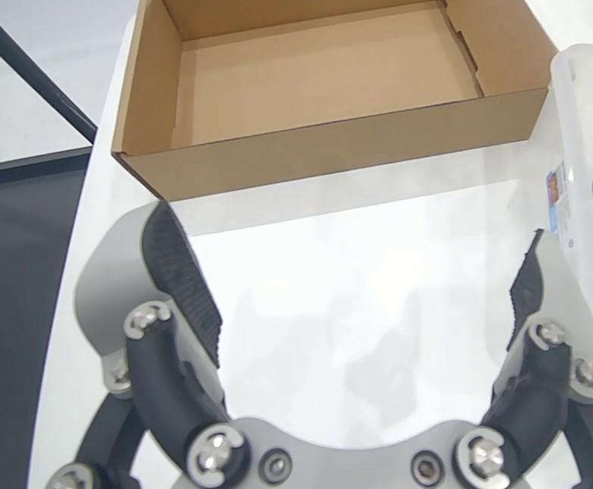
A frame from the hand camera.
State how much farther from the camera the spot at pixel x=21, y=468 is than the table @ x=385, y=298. 17.9 centimeters.
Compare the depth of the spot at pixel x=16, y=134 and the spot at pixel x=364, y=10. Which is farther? The spot at pixel x=16, y=134.
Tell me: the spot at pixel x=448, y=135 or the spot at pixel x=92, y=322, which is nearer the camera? The spot at pixel x=92, y=322.
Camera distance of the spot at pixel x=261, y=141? 24.4 centimeters.
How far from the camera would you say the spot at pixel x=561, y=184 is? 18.6 centimeters.
